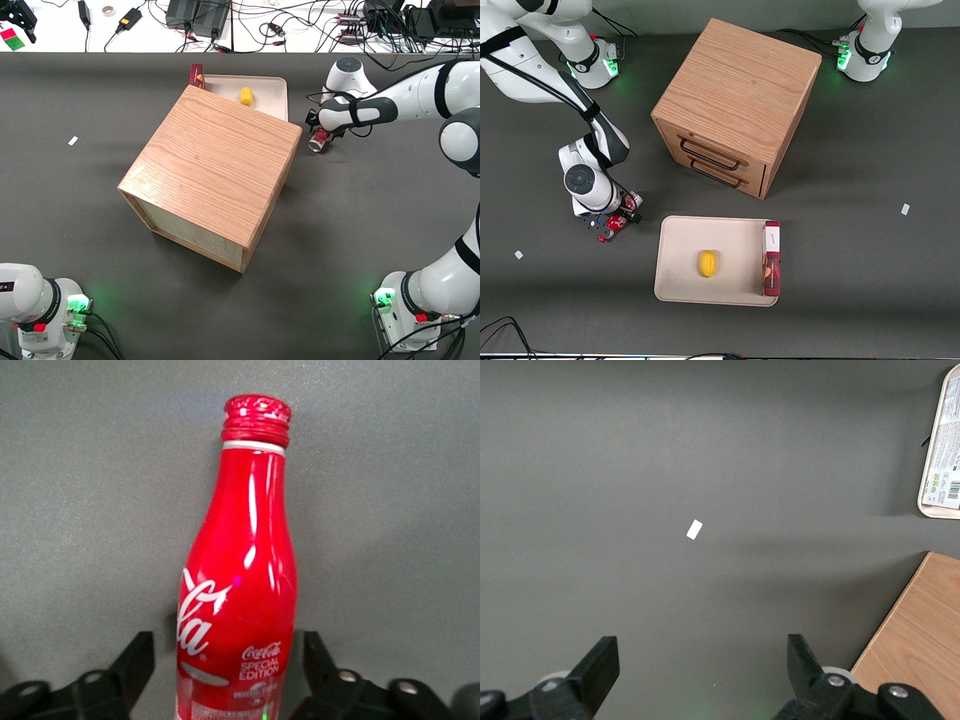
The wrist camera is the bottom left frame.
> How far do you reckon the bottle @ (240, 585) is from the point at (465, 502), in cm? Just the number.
13.7
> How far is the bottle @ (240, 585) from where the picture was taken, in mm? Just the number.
105
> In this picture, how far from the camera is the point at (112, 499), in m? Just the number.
0.147
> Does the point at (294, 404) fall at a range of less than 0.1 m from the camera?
No.
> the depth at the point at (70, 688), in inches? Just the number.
3.8
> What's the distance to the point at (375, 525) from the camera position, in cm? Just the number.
15.5
